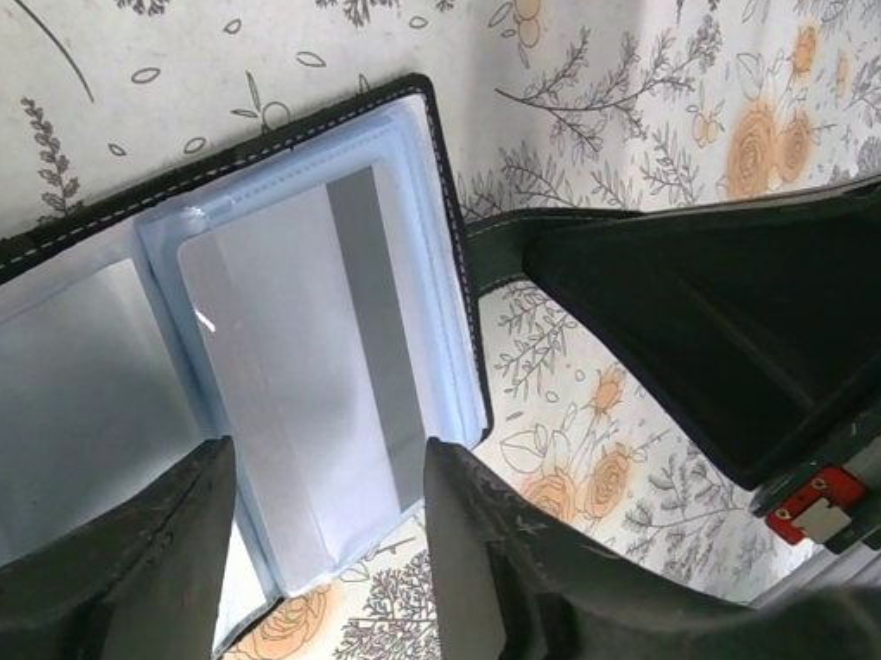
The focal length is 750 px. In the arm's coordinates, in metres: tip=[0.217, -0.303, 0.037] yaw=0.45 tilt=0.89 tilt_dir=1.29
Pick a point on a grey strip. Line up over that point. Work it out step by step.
Grey strip: at (375, 317)
Where the gripper would land: (285, 437)
Gap right in the picture ≈ 0.025 m
Gap up in the picture ≈ 0.024 m
Picture right, in the arm's axes = (cos(yaw), sin(yaw)) = (cos(0.45), sin(0.45)) = (0.900, 0.435)
Picture up, in the arm's axes = (-sin(yaw), cos(yaw)) = (-0.435, 0.900)
Move = gap right × picture right + gap up × picture up = 0.025 × (0.900, 0.435) + 0.024 × (-0.435, 0.900) = (0.012, 0.032) m
Goal = tip + move = (0.217, -0.303) + (0.012, 0.032) = (0.229, -0.271) m
Distance to move = √(0.012² + 0.032²) = 0.034 m
Lined up before the move (within 0.02 m)? 0.034 ≥ 0.02, so no
